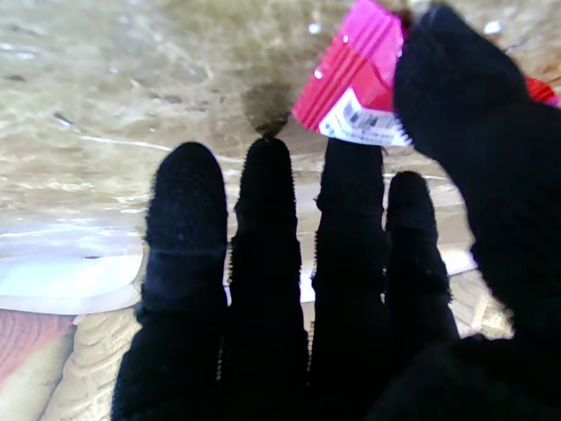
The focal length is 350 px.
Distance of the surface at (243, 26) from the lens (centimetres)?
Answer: 7 cm
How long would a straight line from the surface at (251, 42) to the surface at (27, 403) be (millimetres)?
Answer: 547 mm
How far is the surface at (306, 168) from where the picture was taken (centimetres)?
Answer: 17 cm
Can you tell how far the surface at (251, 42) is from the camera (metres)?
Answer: 0.08 m
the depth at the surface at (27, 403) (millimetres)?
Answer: 455 mm
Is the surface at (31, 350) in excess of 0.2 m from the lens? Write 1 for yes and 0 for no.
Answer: 1
